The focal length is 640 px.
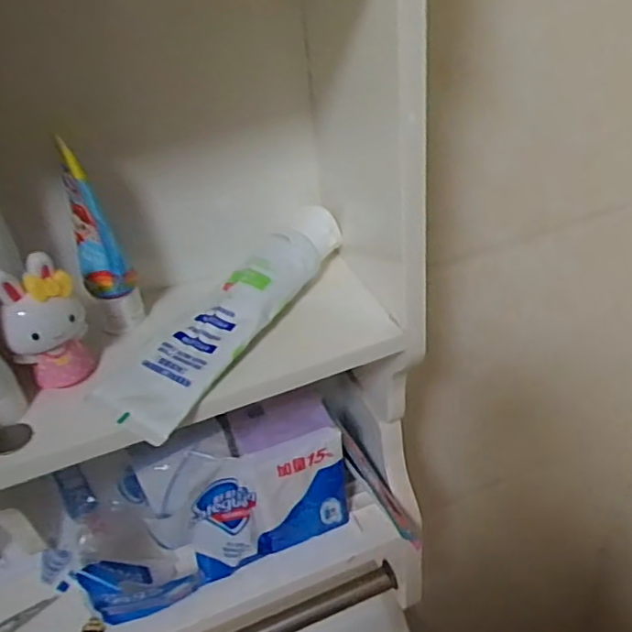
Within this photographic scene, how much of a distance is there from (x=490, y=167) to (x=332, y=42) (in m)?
0.179

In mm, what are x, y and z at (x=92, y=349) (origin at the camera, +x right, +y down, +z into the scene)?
(-122, 18, 345)

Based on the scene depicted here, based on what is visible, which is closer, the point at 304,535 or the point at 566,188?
the point at 304,535

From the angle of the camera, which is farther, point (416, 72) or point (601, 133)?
point (601, 133)

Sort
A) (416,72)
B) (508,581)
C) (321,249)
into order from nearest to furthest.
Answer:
(416,72) < (321,249) < (508,581)

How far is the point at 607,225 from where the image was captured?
53.2 cm

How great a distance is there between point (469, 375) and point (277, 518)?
0.900 ft

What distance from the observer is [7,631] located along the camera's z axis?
0.405 meters

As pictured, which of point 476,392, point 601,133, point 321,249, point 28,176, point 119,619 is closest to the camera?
point 28,176

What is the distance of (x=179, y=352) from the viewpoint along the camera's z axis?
32.1cm

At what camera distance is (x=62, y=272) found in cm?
30.5

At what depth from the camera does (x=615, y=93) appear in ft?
1.502

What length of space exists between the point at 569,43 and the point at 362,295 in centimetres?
23.5

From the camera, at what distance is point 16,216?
0.292 metres

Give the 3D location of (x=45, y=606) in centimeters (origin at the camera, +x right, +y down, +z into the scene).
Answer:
(-18.0, 19.3, 42.2)

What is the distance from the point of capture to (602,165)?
1.605 feet

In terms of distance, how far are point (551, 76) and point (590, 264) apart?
18.4cm

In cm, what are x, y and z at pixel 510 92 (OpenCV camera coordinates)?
(13.3, -15.3, 43.6)

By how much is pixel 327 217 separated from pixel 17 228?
168 mm

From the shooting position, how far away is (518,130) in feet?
1.488

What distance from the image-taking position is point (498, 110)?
1.438ft

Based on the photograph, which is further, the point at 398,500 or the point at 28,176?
the point at 398,500

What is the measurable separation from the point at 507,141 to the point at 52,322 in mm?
329
